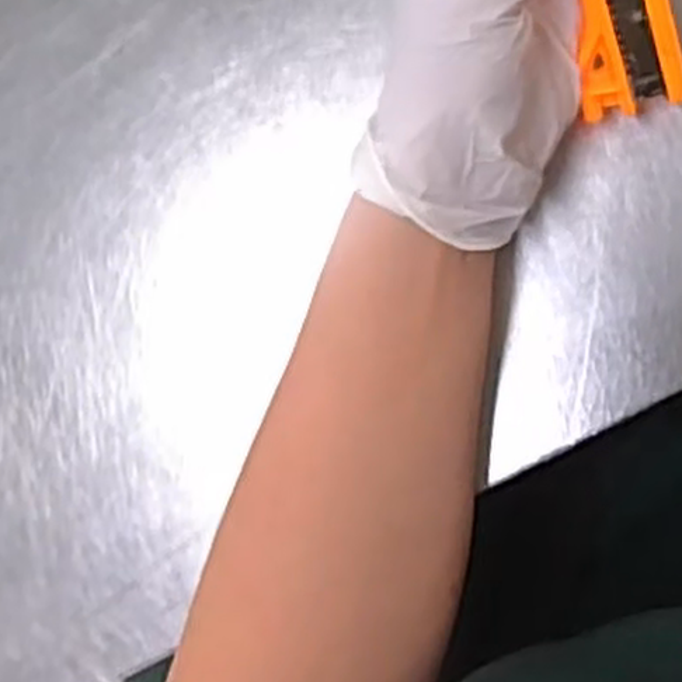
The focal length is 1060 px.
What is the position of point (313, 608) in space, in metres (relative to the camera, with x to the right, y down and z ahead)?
(-0.007, 0.082, 0.356)

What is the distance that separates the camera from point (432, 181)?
32.9 centimetres

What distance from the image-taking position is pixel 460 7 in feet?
1.01

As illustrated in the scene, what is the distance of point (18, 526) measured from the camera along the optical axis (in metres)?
0.45

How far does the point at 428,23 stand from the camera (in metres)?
0.32

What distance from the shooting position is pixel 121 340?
1.435 feet

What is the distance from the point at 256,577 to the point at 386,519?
0.04 metres

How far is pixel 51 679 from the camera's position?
44.2cm

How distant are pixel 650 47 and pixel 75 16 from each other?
23.8 centimetres

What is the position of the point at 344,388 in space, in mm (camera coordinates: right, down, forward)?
(2, 14, 351)

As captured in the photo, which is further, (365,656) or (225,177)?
(225,177)

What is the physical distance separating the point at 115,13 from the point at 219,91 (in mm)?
57

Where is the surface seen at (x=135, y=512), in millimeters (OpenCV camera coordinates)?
(-76, 63, 437)

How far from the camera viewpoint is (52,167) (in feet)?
1.45

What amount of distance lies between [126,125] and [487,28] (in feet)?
0.60

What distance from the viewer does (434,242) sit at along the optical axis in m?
0.34

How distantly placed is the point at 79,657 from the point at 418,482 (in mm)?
163

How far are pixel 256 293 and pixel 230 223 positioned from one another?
0.097 ft

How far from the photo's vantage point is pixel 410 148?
0.33 m

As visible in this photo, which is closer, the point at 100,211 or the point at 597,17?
the point at 597,17

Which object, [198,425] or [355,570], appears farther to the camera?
[198,425]
